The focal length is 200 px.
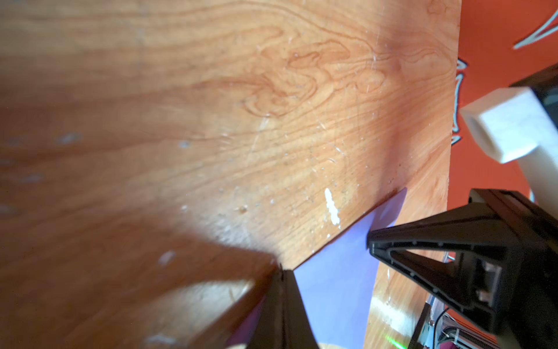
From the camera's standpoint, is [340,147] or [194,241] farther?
[340,147]

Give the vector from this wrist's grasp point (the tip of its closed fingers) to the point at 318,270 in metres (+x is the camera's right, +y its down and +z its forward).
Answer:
(0.023, 0.006, 0.023)

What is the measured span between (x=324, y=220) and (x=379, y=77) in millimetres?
111

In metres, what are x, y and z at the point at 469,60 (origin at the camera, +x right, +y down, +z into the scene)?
(0.375, -0.204, 0.387)

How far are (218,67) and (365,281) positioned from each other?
18.3 centimetres

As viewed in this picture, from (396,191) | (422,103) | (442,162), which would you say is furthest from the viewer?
(442,162)

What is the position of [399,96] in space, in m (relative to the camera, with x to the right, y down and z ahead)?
(0.108, -0.063, 0.178)

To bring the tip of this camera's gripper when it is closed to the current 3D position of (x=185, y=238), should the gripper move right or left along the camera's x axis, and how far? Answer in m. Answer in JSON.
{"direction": "left", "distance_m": 0.032}

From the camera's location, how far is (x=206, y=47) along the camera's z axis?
6.4 centimetres

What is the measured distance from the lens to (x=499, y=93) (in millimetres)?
112

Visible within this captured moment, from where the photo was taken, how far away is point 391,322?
0.233 metres

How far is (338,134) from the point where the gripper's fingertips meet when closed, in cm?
8.3

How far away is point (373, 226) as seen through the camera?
0.552 feet

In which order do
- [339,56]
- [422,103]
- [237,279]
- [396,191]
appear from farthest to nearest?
[422,103]
[396,191]
[339,56]
[237,279]

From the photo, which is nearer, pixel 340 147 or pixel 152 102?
pixel 152 102

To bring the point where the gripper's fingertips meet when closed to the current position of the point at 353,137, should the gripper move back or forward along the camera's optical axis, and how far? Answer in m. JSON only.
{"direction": "forward", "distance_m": 0.036}

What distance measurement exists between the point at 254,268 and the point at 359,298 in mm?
123

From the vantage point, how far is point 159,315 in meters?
0.063

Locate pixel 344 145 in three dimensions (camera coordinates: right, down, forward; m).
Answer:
(0.041, -0.015, 0.126)

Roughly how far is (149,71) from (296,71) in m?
0.060

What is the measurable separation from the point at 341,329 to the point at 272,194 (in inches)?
5.02

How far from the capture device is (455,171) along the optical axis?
0.449 metres

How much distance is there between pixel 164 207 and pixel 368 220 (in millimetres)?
149

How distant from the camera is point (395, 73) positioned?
16.8cm

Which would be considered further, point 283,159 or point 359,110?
point 359,110

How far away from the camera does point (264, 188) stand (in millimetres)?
86

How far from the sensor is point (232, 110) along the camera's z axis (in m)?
0.073
